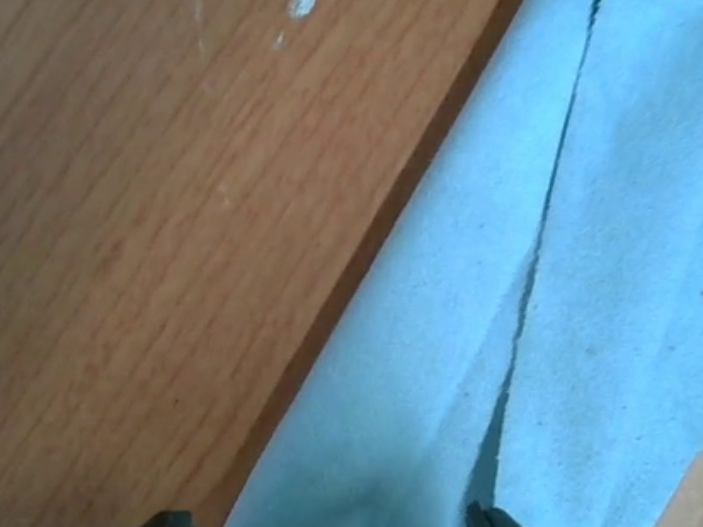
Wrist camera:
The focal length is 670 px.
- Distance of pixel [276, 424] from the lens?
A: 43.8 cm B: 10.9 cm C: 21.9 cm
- B
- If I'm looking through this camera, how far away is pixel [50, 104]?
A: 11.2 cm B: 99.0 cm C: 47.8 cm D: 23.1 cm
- A
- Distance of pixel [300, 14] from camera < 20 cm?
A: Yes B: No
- A
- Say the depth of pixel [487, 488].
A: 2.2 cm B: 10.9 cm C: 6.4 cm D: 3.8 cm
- B
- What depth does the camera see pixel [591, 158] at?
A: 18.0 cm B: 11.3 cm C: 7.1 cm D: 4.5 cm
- B
